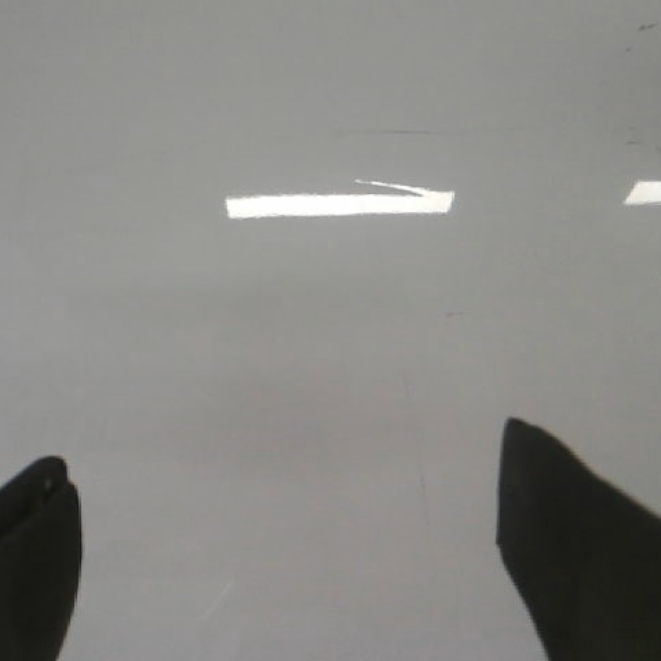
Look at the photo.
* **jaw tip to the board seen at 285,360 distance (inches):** 10.1
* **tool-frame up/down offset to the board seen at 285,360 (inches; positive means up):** -3.3
